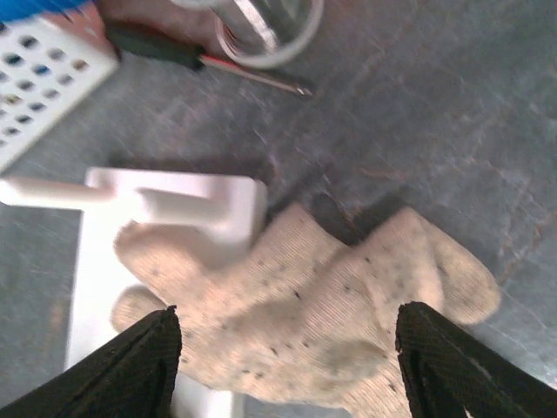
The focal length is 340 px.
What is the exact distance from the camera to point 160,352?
8.3 cm

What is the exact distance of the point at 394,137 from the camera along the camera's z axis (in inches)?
6.40

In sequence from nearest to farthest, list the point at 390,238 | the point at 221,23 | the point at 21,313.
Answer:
1. the point at 390,238
2. the point at 221,23
3. the point at 21,313

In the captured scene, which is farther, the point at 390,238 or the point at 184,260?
the point at 184,260

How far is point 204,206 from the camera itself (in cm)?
15.8

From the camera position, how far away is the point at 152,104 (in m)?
0.216

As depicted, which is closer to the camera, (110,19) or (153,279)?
(153,279)

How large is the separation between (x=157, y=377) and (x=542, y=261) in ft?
0.501

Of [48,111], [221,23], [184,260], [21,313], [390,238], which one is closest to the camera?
[390,238]

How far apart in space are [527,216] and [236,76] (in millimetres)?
162

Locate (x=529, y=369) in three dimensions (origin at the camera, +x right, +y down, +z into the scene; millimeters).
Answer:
(105, 67, 139)

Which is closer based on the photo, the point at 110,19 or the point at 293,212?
the point at 293,212

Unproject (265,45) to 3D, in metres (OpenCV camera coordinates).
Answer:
(-0.006, -0.086, 0.179)

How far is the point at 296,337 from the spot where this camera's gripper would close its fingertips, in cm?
5.8

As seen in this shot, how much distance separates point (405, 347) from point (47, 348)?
0.844ft

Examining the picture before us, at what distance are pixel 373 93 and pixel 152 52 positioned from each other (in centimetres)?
13.3

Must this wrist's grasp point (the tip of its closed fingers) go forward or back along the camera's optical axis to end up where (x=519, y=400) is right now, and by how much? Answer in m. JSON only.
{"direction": "back", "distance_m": 0.047}

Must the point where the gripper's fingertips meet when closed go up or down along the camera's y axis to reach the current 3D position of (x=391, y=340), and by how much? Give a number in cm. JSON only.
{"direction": "down", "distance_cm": 2.3}

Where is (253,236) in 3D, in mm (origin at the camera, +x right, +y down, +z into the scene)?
(-12, 15, 175)

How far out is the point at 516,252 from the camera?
0.143 metres

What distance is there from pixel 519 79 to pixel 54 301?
12.05 inches

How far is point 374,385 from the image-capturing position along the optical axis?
0.149m

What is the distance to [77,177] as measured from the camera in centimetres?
23.7

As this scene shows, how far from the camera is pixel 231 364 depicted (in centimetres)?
16.0

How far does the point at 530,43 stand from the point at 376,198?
0.302ft

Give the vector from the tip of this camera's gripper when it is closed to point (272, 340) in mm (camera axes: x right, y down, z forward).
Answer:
(-2, 26, 54)

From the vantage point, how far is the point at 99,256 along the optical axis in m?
0.207
